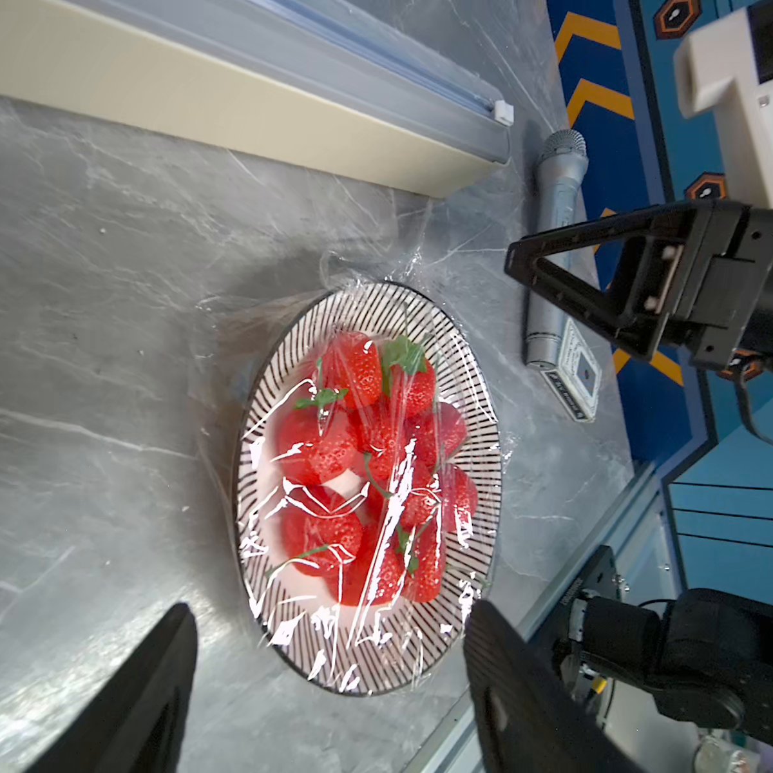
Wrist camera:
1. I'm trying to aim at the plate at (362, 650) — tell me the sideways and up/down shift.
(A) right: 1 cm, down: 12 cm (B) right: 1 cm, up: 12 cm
A
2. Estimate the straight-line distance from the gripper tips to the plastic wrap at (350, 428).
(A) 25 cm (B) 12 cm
B
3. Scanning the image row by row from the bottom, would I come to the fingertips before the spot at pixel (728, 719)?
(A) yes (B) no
B
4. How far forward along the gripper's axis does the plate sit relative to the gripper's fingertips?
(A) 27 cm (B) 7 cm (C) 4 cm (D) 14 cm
B
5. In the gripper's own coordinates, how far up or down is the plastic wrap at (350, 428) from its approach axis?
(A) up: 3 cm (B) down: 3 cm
B
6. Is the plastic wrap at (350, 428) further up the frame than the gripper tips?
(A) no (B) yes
B
